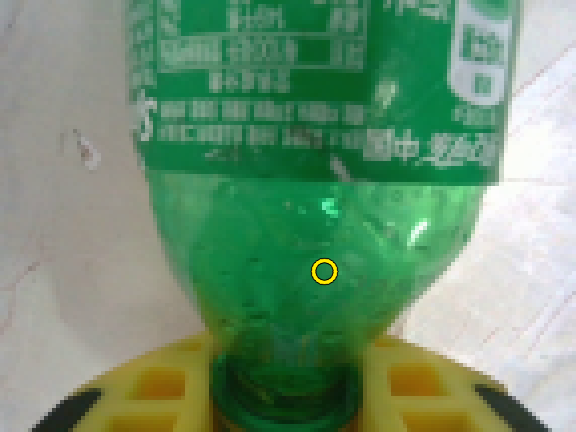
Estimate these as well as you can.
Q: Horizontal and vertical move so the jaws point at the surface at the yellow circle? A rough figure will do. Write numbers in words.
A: Right: one centimetre, up: four centimetres
